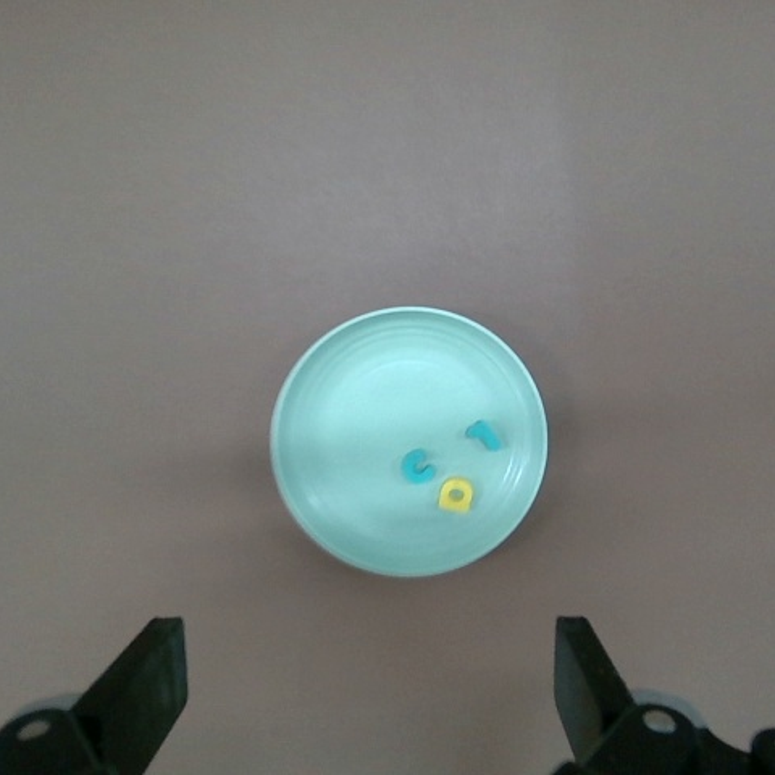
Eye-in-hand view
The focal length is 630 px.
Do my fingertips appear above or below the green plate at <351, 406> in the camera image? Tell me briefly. In the camera image, the fingertips are below the green plate at <351, 406>.
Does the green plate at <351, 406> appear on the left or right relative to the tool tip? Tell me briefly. Left, that's it.
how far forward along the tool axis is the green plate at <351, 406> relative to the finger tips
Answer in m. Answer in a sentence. The green plate at <351, 406> is 0.309 meters ahead.
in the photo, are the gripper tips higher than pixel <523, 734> Yes.
